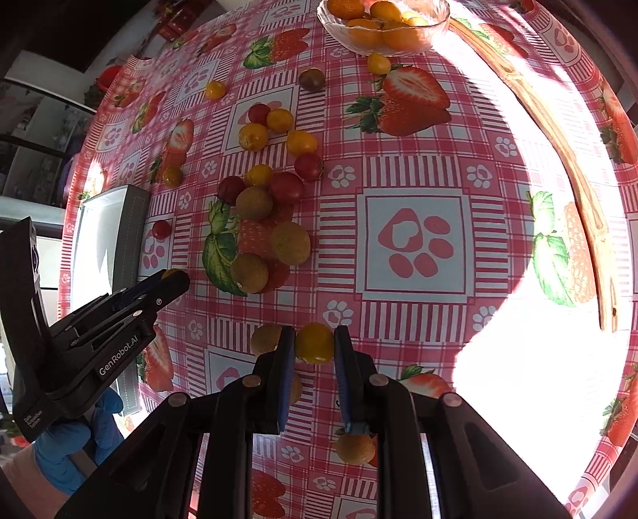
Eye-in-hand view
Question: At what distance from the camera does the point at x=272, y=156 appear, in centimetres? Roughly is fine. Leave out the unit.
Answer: 18

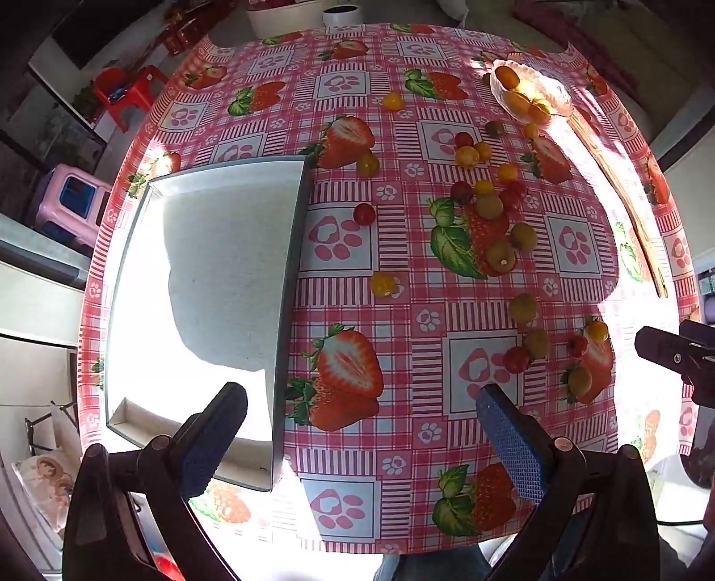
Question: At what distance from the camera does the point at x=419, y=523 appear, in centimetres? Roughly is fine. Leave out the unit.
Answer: 19

